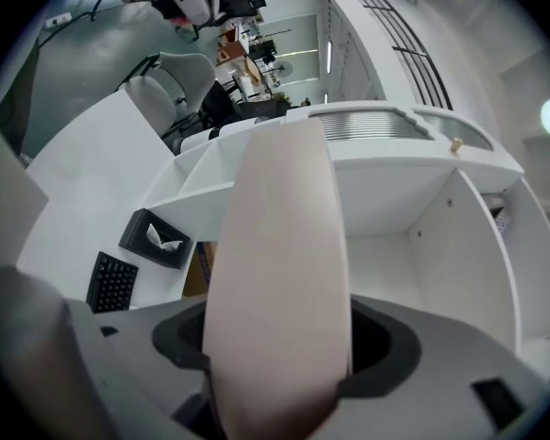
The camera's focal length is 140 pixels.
<question>From where the camera sits, does the spot at (406, 241) lie nearer than the spot at (361, 209)?</question>
<answer>no</answer>
<question>Say the depth of the spot at (405, 202). Report lengths in meters. Just the number.</question>
<answer>0.22</answer>
<question>If you stretched a string from the spot at (406, 241) straight to the spot at (405, 202), how long would it be? Report lengths in meters. Just the number.</question>
<answer>0.15</answer>
<question>Which is at a greater distance from the camera, the spot at (381, 147) or the spot at (374, 281)?</question>
<answer>spot at (374, 281)</answer>
<question>Let me know the depth of the spot at (408, 229). Report lengths in meters. Just the number.</question>
<answer>0.29</answer>
<question>How far does the camera sit from the spot at (367, 223)? Report lengths in meters. Just the number.</question>
<answer>0.29</answer>
<question>Could you tell me how far apart the spot at (361, 209) and the spot at (408, 229) really are? Report lengths in meters. Just the number.</question>
<answer>0.19</answer>
